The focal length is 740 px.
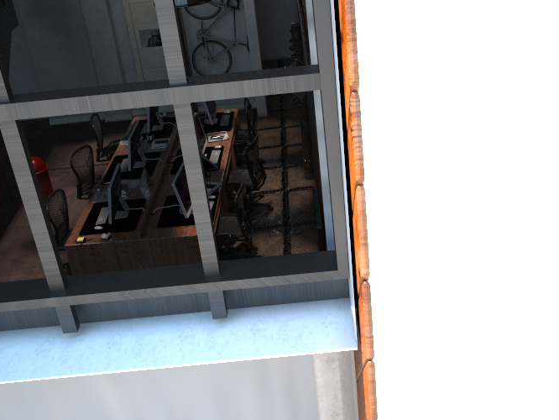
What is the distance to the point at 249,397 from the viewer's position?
3732 millimetres

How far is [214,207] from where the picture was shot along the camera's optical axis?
9262 millimetres

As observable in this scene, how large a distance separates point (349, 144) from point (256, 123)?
11.4m

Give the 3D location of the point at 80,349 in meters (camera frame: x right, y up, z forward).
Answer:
(-0.81, -0.56, 3.05)

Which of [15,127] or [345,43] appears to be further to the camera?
[15,127]

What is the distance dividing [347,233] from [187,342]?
0.81 metres

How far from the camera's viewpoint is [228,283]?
293cm

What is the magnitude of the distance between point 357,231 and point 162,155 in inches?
344

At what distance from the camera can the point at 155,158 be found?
1081cm

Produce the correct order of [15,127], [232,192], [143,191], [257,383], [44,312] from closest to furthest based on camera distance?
[15,127]
[44,312]
[257,383]
[143,191]
[232,192]

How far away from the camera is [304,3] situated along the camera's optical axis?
25.6ft

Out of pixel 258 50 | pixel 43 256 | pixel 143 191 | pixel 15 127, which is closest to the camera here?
pixel 15 127

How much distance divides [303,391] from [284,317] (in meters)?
0.79

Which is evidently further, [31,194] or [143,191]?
[143,191]

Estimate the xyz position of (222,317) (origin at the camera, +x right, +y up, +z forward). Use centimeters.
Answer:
(-24, -44, 307)

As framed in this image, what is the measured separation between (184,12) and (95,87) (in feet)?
37.3

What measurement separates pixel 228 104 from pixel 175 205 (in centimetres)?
548

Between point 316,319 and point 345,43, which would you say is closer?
point 345,43

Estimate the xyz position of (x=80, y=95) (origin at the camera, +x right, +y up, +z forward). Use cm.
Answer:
(-69, 40, 261)

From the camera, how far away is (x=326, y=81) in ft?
8.35

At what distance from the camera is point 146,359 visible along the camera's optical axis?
2944 millimetres

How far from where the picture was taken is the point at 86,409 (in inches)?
148

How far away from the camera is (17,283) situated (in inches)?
121
